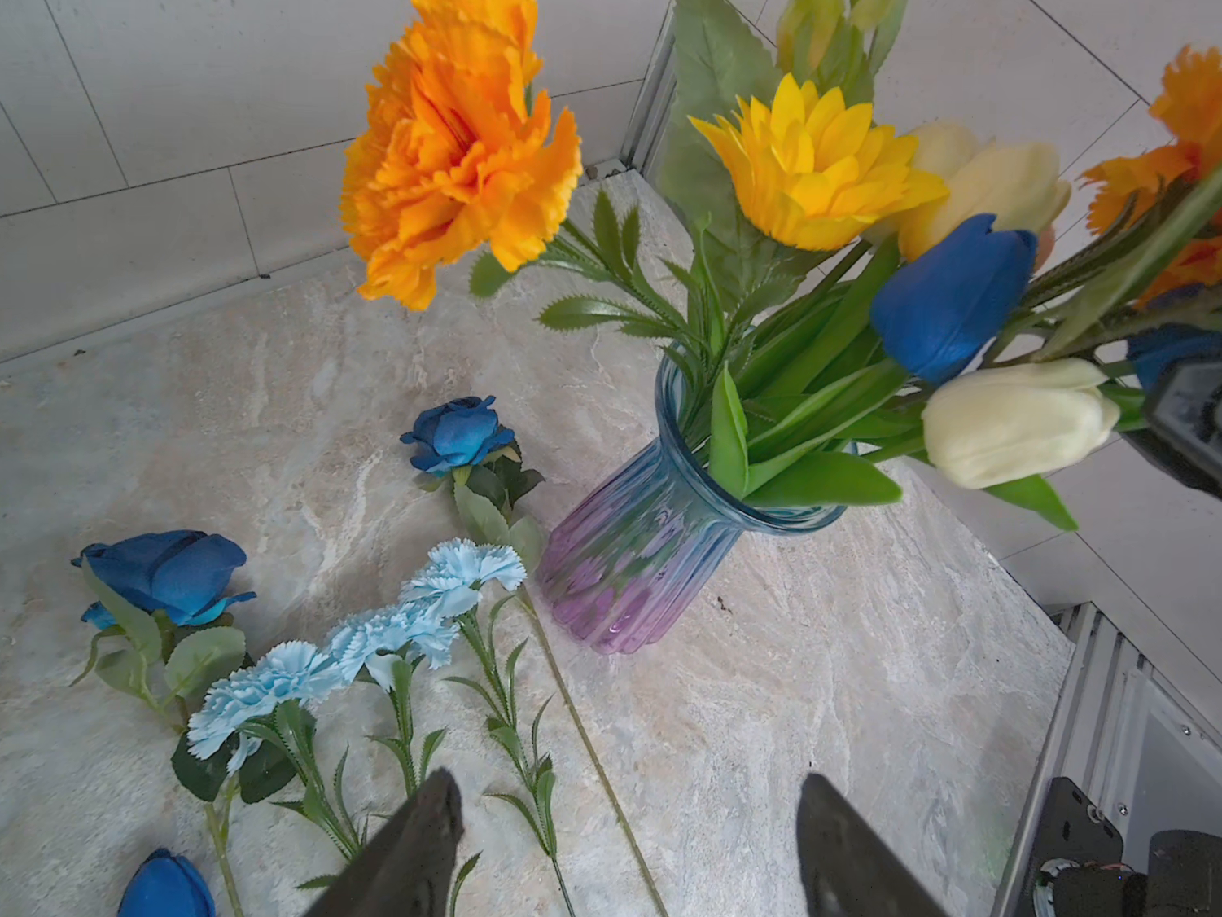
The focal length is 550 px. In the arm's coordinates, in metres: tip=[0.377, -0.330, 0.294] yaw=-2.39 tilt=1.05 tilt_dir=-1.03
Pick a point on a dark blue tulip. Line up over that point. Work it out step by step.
Dark blue tulip: pixel (952, 298)
Going straight down, the gripper lands at: (472, 816)
Error right in the image ~ 0.083 m
Error up in the image ~ 0.111 m
Image right, in the arm's axes = (cos(yaw), sin(yaw)) = (cos(-2.39), sin(-2.39)) = (-0.731, -0.683)
Image up, in the arm's axes = (-sin(yaw), cos(yaw)) = (0.683, -0.731)
Move = error right * image right + error up * image up = 0.083 * (-0.731, -0.683) + 0.111 * (0.683, -0.731) = (0.015, -0.138) m
New position = tip + move = (0.377, -0.330) + (0.015, -0.138) = (0.392, -0.468) m
Length of the move = sqrt(0.015**2 + (-0.138)**2) = 0.139 m
Lined up before the move (within 0.02 m)? 0.139 >= 0.02, so no
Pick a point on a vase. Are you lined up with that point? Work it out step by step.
Vase: pixel (631, 555)
Going straight down, the gripper lands at: (472, 816)
Error right in the image ~ 0.058 m
Error up in the image ~ 0.115 m
Image right, in the arm's axes = (cos(yaw), sin(yaw)) = (cos(-2.39), sin(-2.39)) = (-0.731, -0.683)
Image up, in the arm's axes = (-sin(yaw), cos(yaw)) = (0.683, -0.731)
Move = error right * image right + error up * image up = 0.058 * (-0.731, -0.683) + 0.115 * (0.683, -0.731) = (0.036, -0.124) m
New position = tip + move = (0.377, -0.330) + (0.036, -0.124) = (0.413, -0.454) m
Length of the move = sqrt(0.036**2 + (-0.124)**2) = 0.129 m
Lined up (within 0.02 m)? 0.129 >= 0.02, so no
